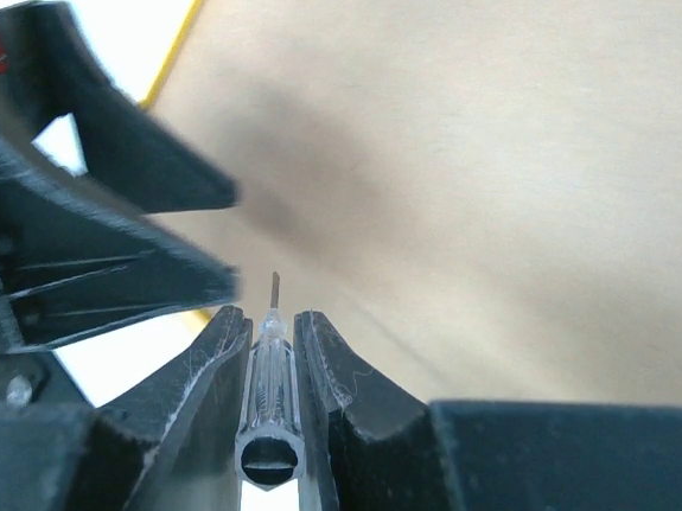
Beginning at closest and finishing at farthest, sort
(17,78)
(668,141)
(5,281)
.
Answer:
1. (5,281)
2. (17,78)
3. (668,141)

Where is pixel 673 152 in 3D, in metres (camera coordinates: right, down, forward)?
(0.137, -0.043, 0.229)

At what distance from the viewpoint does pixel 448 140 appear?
10.53 inches

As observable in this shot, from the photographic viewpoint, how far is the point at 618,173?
23.6cm

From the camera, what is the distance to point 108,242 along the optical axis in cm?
17.0

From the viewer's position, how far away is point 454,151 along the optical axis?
26.6cm

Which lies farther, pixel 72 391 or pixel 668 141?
pixel 72 391

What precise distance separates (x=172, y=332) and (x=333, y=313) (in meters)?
0.13

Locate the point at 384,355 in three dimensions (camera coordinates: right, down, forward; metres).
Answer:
(0.023, 0.053, 0.279)

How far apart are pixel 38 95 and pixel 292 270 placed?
16.1 cm

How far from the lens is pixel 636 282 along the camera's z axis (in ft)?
0.76

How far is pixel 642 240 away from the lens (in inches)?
9.14

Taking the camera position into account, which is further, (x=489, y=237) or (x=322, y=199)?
(x=322, y=199)

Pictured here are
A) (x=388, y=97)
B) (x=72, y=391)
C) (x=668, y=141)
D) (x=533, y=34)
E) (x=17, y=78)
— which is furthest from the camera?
(x=72, y=391)

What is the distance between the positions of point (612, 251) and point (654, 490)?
227 mm

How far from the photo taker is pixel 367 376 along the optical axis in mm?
92

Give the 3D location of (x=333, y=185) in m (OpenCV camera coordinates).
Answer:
(-0.005, -0.040, 0.295)

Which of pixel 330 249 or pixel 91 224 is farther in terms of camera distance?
pixel 330 249

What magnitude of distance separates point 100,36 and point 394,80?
26.8 cm

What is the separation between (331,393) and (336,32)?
0.861ft

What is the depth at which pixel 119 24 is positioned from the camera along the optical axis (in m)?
0.39

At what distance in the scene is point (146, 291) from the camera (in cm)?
18.2

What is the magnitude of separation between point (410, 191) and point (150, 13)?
256 millimetres
